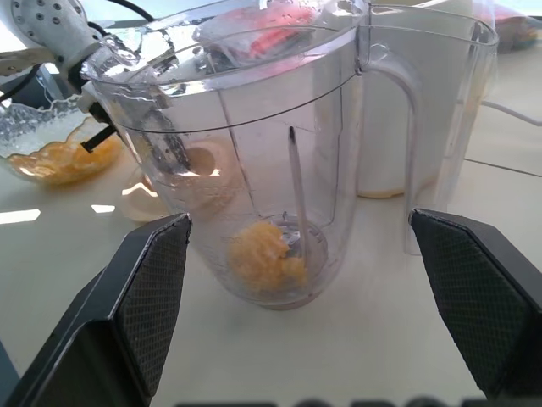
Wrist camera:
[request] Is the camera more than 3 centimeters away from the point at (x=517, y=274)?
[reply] Yes
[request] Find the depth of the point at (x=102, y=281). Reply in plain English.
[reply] It's roughly 6.3 centimeters from the lens.
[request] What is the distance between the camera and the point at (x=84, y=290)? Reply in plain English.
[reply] Roughly 6.2 centimeters from the viewpoint.
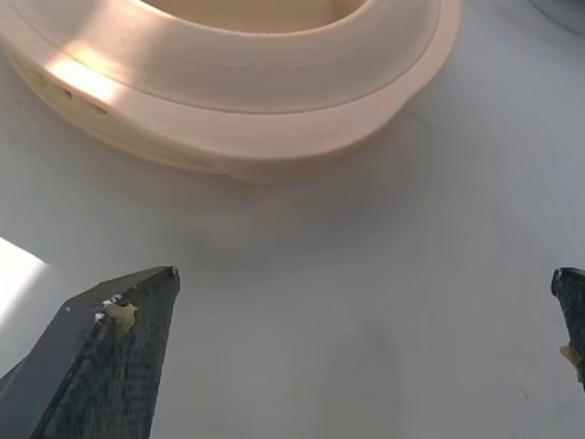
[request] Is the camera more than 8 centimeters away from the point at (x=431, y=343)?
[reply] Yes
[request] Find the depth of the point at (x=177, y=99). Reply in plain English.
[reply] It's roughly 11.7 centimeters from the lens.
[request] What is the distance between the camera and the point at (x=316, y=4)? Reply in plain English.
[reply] Roughly 16.1 centimeters from the viewpoint.
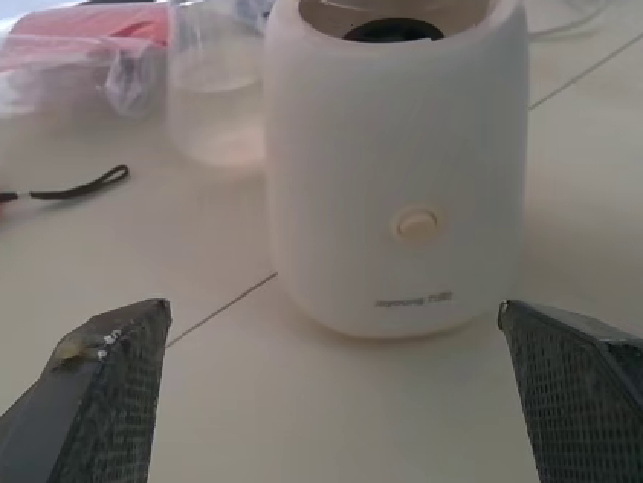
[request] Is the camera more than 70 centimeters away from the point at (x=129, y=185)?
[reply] No
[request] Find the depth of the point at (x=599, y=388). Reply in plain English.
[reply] It's roughly 7.5 centimeters from the lens.
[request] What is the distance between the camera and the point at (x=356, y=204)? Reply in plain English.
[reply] Roughly 25.7 centimeters from the viewpoint.
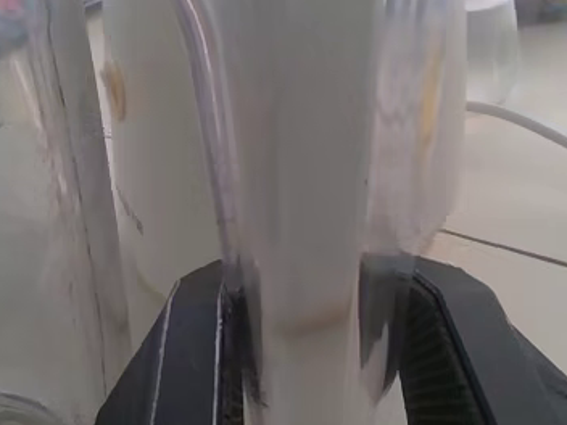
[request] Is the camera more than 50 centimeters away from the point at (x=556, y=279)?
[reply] No
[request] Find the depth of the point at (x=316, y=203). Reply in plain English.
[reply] It's roughly 7.2 centimeters from the lens.
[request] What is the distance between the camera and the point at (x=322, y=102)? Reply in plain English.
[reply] Roughly 6.8 centimeters from the viewpoint.
